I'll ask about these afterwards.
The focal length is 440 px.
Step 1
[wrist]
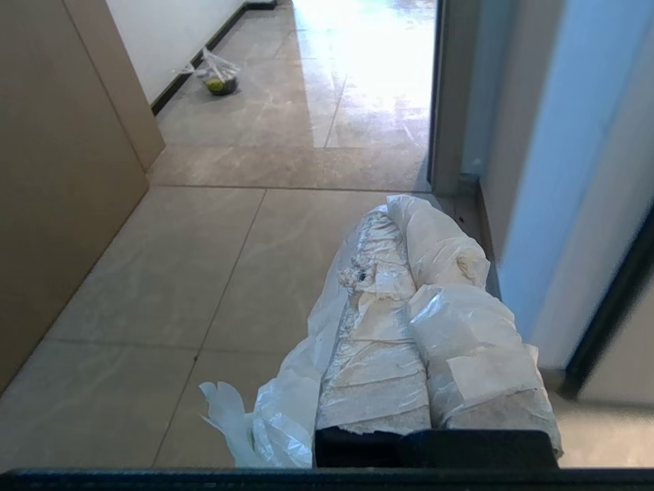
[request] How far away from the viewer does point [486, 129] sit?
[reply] Estimated at 1.23 m.
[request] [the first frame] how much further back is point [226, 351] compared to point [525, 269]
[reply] 0.22 m farther.
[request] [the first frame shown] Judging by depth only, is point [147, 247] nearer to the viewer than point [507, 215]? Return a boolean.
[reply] False
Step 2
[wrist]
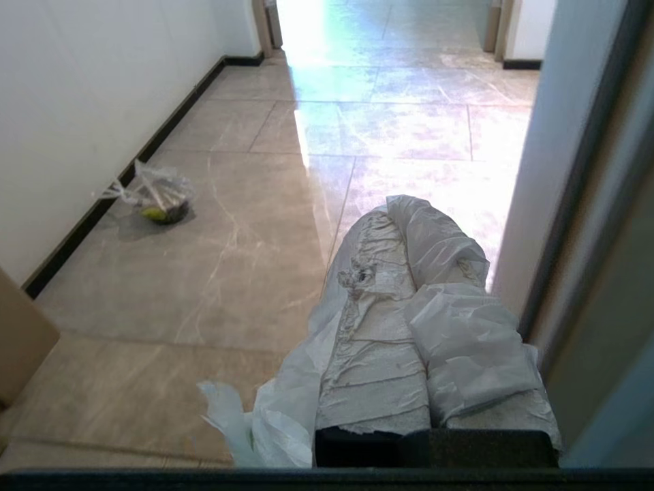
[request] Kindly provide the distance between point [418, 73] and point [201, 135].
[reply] They're about 1.03 m apart.
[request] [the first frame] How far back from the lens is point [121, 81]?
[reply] The depth is 1.48 m.
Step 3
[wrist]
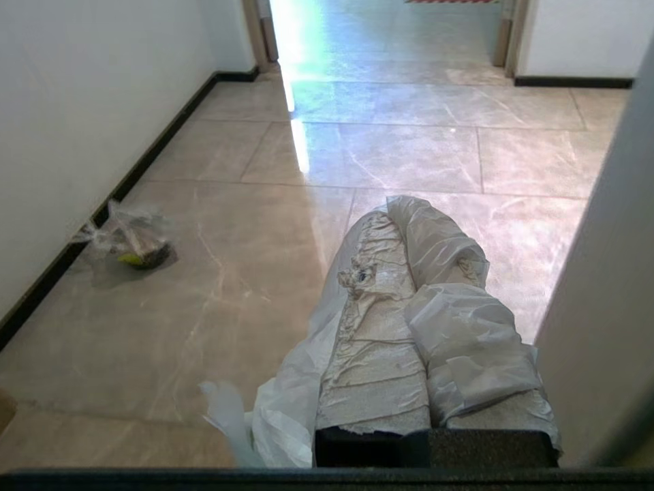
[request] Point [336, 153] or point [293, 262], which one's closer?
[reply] Pretty sure it's point [293, 262].
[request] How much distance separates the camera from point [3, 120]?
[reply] Close to 1.13 m.
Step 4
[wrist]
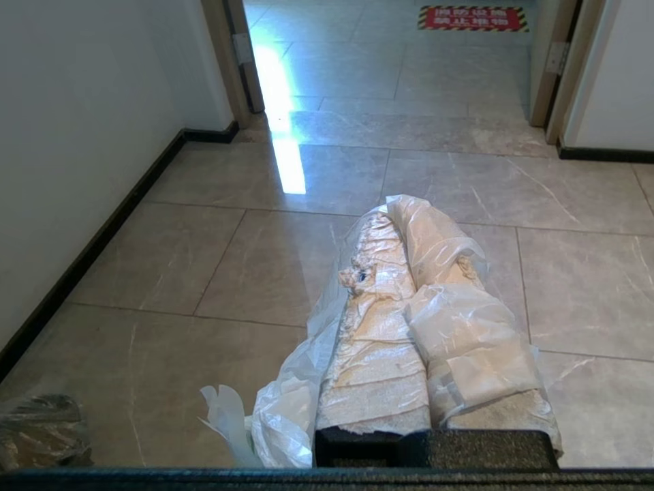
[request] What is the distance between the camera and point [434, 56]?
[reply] Point [434, 56] sits about 2.14 m away.
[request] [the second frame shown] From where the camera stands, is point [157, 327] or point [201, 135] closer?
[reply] Point [157, 327].
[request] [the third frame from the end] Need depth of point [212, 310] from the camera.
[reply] About 1.16 m from the camera.
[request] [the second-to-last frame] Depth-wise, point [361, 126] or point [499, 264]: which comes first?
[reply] Closer: point [499, 264]
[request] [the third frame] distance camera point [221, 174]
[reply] I'd say 1.59 m.
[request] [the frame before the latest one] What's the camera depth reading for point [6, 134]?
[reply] Roughly 1.14 m.
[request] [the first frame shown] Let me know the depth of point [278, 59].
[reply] 2.29 m.
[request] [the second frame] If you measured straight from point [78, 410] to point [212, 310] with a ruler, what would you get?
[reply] Looks like 0.34 m.
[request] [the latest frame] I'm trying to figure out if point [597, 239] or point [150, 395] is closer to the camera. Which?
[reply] Looks like point [150, 395].
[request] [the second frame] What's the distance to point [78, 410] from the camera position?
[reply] About 1.00 m.
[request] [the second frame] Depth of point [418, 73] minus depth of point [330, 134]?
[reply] Point [418, 73] sits 0.33 m further back.
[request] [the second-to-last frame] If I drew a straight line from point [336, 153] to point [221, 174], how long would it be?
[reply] approx 0.41 m
